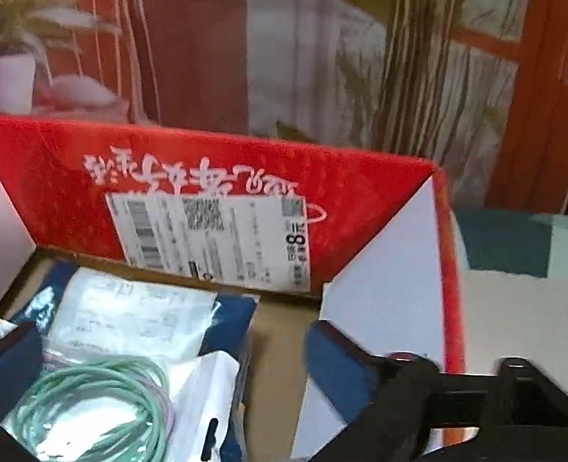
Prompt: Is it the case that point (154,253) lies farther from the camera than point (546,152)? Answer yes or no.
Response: No

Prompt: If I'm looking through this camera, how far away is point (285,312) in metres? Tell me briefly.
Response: Looking through the camera, point (285,312) is about 0.354 m away.

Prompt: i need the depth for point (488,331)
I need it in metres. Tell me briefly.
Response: The scene depth at point (488,331) is 0.355 m.

